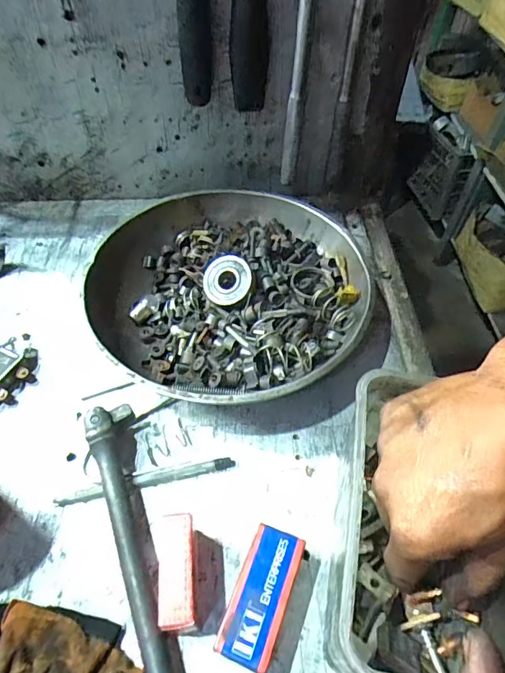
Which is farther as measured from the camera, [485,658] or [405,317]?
[405,317]

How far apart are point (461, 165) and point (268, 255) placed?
5.040 ft

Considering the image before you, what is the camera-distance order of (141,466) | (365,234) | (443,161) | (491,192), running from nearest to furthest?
1. (141,466)
2. (365,234)
3. (491,192)
4. (443,161)

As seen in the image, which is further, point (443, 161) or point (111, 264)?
point (443, 161)

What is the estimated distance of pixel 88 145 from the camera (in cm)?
50.2

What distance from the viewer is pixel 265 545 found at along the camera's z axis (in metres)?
0.290

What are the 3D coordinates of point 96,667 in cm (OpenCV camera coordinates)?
(-9.0, 19.2, 26.7)

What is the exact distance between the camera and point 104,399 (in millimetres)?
388

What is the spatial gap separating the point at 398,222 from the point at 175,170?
1.691 metres

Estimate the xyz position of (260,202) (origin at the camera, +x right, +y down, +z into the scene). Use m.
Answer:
(0.009, -0.139, 0.476)

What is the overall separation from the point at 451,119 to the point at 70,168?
163.7 cm

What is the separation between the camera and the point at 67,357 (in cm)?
41.7

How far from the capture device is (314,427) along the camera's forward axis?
0.376 meters

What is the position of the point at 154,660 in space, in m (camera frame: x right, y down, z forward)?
(-0.057, 0.189, 0.269)

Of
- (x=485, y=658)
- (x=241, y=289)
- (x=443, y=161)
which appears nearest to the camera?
(x=485, y=658)

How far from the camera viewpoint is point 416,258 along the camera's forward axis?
205.7 cm

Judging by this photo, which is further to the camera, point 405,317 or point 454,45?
point 454,45

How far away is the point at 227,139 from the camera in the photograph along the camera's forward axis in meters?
0.499

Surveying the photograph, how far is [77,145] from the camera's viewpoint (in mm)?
501

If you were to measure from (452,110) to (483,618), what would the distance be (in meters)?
1.848

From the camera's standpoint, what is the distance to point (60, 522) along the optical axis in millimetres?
331

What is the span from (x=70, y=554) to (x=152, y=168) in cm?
40.2

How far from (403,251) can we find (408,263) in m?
0.062
